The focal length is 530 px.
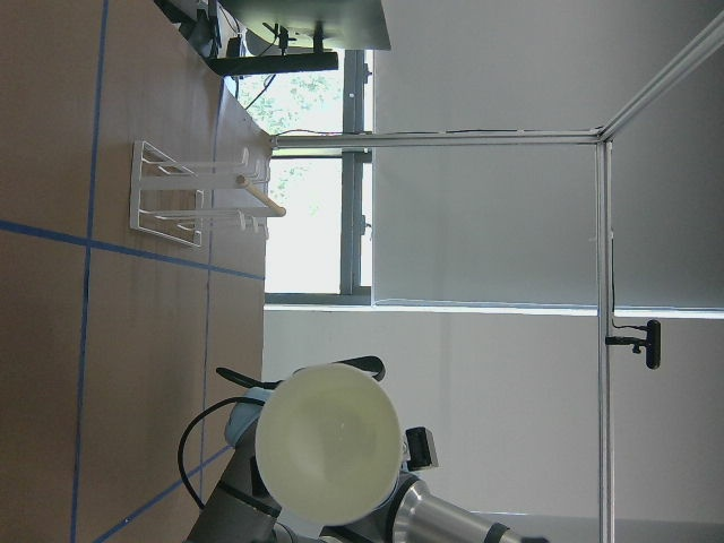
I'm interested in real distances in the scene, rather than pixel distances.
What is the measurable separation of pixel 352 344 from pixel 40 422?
197.6 cm

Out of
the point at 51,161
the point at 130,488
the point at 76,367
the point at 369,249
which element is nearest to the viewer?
the point at 51,161

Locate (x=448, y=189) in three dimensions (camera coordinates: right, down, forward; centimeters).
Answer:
(42.8, -42.5, 262.3)

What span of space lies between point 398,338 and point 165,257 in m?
1.739

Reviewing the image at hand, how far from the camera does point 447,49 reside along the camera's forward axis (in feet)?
8.802

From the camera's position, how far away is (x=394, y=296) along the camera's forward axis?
263.6 centimetres

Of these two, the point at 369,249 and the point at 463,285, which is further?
the point at 369,249

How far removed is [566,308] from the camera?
8.351 ft

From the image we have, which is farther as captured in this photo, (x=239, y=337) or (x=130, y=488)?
(x=239, y=337)

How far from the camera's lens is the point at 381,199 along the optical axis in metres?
2.657

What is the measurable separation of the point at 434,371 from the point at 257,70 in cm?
168.4

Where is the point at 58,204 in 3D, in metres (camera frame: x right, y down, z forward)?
(-0.358, -0.083, 0.618)

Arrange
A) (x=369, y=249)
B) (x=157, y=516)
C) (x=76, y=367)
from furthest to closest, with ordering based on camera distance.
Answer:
(x=369, y=249) > (x=157, y=516) > (x=76, y=367)

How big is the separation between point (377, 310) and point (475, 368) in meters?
0.537

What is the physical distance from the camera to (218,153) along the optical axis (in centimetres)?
111.5

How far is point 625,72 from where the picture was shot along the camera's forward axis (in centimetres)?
259.0

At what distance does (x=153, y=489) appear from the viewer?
2.793 ft

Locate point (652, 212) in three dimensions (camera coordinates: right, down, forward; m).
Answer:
(1.397, -0.302, 2.535)

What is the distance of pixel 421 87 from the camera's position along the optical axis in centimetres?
269.4

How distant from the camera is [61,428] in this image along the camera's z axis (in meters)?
0.628

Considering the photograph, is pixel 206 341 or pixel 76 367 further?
pixel 206 341

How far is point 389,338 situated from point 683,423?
4.594 feet

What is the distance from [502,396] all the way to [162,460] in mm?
1881
